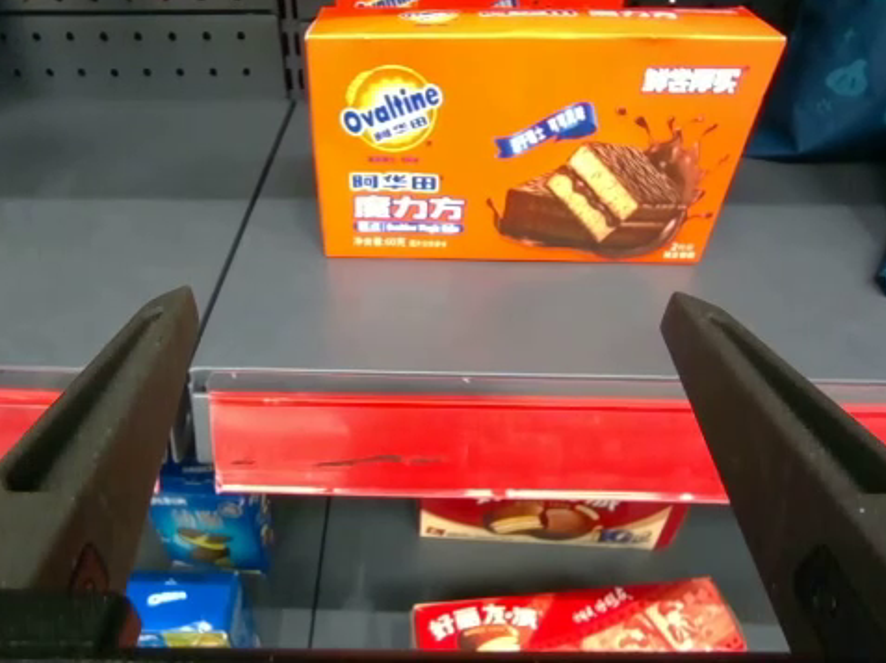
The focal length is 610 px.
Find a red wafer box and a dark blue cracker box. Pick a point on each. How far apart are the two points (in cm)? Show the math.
Red wafer box: pixel (673, 615), depth ~ 47.2 cm
Dark blue cracker box: pixel (210, 524), depth ~ 56.7 cm
Offset across the image ~ 39.2 cm
Depth offset = 56.7 - 47.2 = 9.5 cm
Distance = sqrt(offset across the image**2 + depth offset**2) = sqrt(39.2**2 + 9.5**2) = 40.3 cm
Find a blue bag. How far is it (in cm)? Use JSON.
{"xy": [859, 80], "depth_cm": 33.0}
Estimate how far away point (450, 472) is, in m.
0.24
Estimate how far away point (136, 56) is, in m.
0.46
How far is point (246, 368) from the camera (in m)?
0.24
